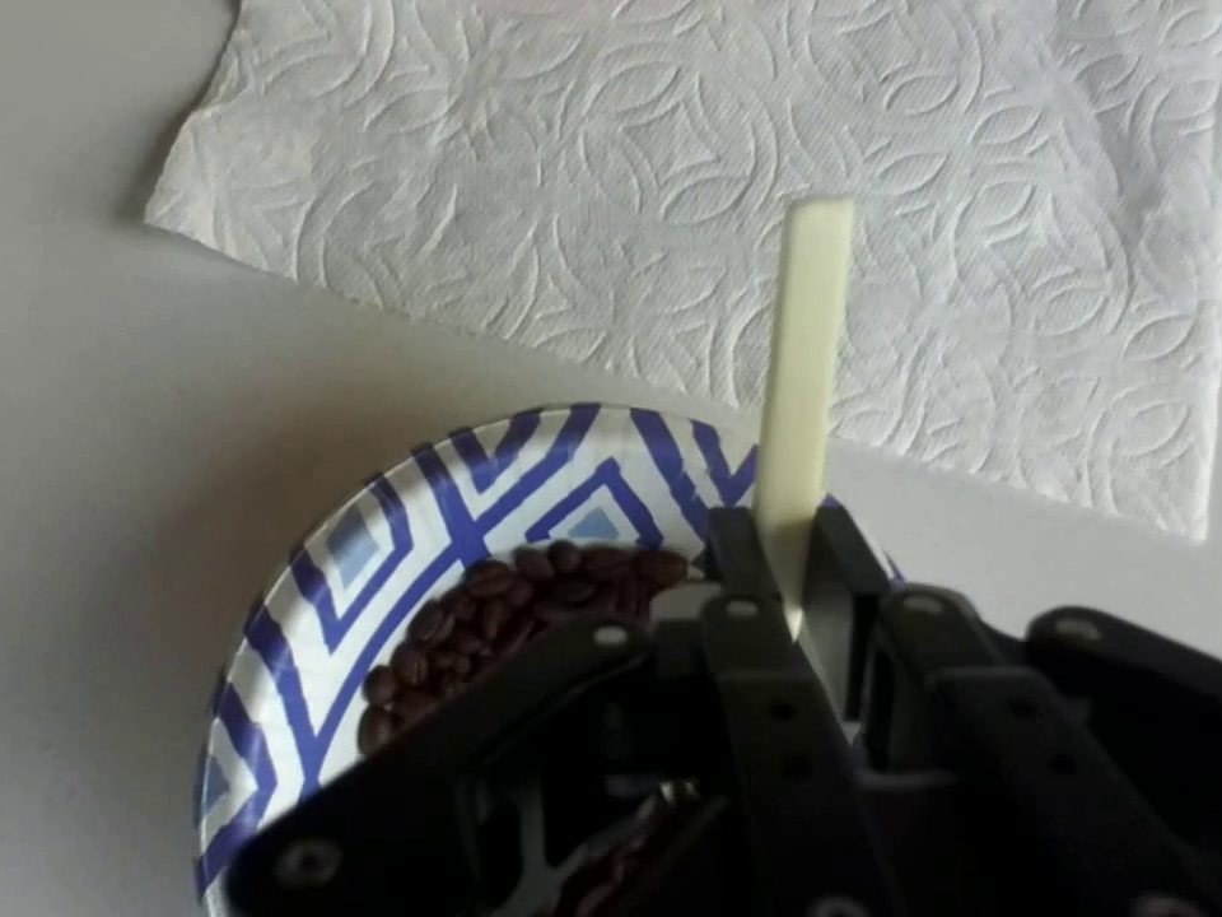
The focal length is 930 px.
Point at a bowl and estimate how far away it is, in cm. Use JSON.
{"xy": [406, 548], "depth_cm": 19.8}
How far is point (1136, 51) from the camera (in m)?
0.273
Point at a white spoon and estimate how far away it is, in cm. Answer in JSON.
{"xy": [807, 345], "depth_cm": 15.3}
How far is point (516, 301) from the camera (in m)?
0.231
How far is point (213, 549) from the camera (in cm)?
21.0
